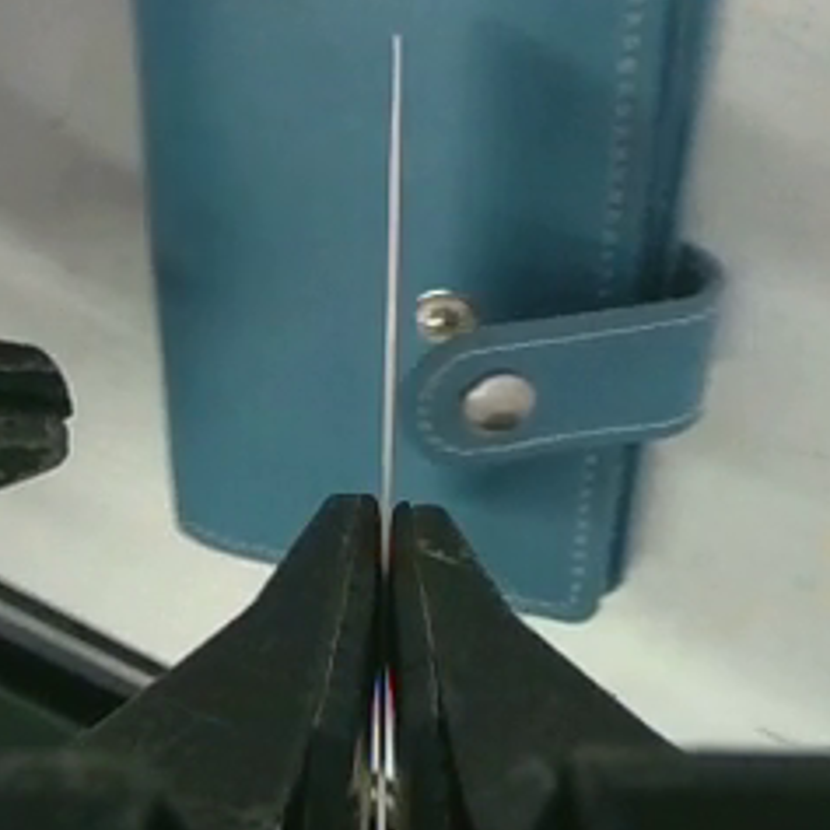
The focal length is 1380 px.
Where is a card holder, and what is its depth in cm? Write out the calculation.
Position in the image: (562, 309)
Edges: (155, 259), (691, 246)
Size in the image = √((691 − 155)² + (259 − 246)²) = 536 px
Actual size ≈ 7.8 cm
Depth = focal length × actual size / size in the image = 1380 × 7.8 / 536 = 20.1 cm
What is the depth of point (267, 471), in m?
0.22
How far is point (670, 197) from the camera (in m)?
0.18
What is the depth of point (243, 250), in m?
0.20
